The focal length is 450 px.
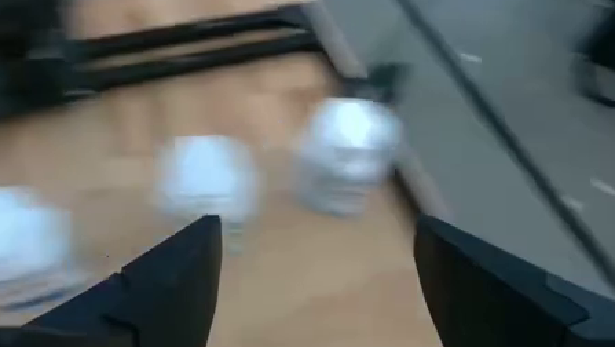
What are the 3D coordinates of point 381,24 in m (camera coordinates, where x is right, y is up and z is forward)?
(0.333, 0.675, 2.018)

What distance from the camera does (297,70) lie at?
0.594 meters

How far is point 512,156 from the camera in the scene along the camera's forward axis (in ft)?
5.656

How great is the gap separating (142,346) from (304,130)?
1.613 feet

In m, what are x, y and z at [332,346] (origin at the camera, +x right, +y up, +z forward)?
(0.015, -0.108, 0.287)

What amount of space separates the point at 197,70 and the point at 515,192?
55.10 inches

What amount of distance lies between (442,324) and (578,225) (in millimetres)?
1762

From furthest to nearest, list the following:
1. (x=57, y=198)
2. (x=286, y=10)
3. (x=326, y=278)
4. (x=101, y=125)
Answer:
(x=286, y=10)
(x=101, y=125)
(x=57, y=198)
(x=326, y=278)

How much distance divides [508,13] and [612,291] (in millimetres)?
1357

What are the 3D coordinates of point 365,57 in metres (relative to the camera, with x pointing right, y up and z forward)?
(0.239, 0.489, 1.880)

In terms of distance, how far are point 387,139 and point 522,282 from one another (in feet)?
0.713

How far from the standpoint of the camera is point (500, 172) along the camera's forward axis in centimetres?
167.0

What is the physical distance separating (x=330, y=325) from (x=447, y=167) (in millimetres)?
1439

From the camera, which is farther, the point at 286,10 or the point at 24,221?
the point at 286,10

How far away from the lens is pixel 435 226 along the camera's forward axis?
0.330 ft

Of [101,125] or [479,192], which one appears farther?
[479,192]

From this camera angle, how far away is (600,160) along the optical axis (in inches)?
70.39

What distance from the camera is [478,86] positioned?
189.8 centimetres

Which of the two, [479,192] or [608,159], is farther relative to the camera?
[608,159]

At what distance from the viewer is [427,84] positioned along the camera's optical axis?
6.085 ft

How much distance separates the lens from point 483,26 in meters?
2.117

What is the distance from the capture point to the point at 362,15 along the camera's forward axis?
6.653ft

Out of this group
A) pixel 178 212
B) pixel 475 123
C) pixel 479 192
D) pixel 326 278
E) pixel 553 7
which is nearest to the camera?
pixel 178 212
